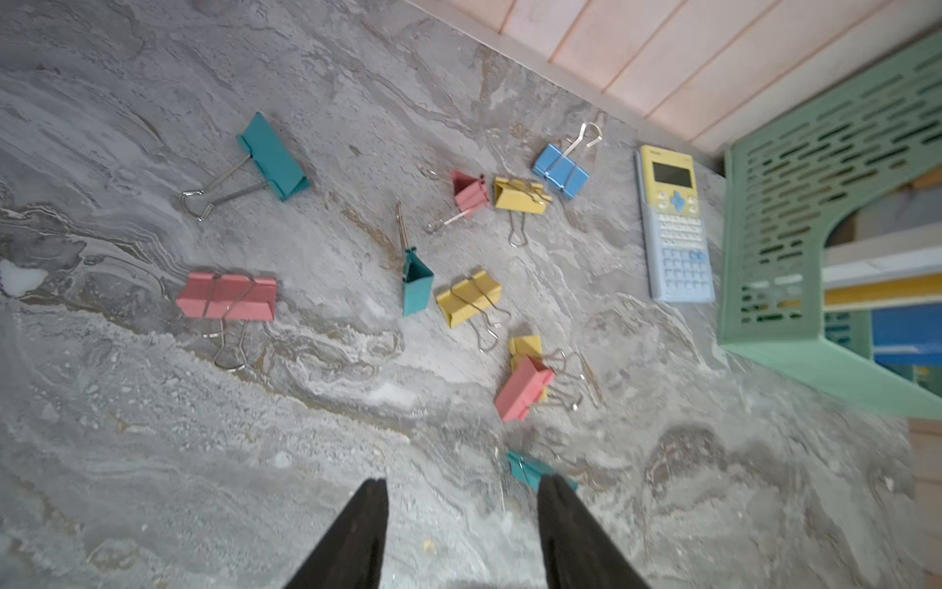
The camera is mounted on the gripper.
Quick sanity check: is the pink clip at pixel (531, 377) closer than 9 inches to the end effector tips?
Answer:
Yes
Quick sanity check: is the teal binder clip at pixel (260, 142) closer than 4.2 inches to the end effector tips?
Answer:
No
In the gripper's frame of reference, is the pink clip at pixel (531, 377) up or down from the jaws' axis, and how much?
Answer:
2.9 inches down
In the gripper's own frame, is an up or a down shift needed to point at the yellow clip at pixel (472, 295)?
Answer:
Down
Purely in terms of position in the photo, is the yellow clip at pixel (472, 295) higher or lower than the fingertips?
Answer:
Higher
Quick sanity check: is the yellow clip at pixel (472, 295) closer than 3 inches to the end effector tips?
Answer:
No
